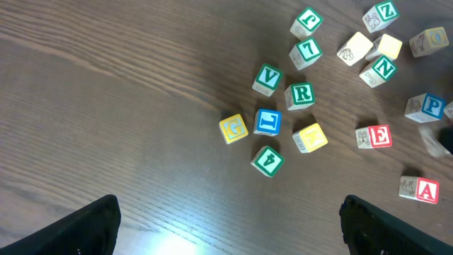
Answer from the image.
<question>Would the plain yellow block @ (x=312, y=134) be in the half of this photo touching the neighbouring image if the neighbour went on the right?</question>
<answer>yes</answer>
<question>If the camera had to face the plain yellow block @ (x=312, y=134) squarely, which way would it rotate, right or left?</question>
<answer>right</answer>
